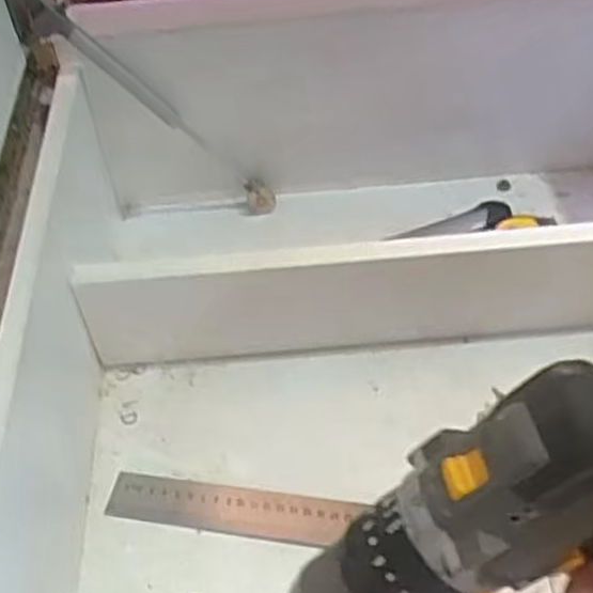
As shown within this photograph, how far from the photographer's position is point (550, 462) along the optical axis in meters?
0.260

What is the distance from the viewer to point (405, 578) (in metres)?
0.294

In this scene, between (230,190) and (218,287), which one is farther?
(230,190)

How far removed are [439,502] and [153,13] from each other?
21.07 inches

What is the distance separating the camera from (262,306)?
2.142 ft

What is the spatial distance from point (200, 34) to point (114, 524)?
0.406m

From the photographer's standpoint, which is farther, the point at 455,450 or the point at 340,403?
the point at 340,403

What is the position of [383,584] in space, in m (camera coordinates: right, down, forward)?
(0.032, 0.106, 0.299)

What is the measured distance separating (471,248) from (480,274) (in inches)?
1.16

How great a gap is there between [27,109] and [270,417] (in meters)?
0.320

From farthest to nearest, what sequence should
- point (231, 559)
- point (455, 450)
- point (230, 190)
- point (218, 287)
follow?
point (230, 190)
point (218, 287)
point (231, 559)
point (455, 450)

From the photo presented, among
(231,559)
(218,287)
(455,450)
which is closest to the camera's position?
(455,450)

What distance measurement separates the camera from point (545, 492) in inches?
10.28

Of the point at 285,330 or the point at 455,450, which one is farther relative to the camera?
the point at 285,330

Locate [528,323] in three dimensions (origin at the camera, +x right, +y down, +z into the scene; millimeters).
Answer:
(193, 23, 689)

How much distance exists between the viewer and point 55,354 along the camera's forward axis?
2.166 ft

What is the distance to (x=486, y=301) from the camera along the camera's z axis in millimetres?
669

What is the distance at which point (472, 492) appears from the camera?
276mm

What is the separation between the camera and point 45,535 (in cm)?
56.9

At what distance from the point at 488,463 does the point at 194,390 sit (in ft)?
1.366

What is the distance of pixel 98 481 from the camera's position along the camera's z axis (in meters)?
0.616

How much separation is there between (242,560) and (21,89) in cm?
41.0

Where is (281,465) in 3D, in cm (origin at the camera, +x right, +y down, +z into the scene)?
(-1.1, 12.7, 61.4)
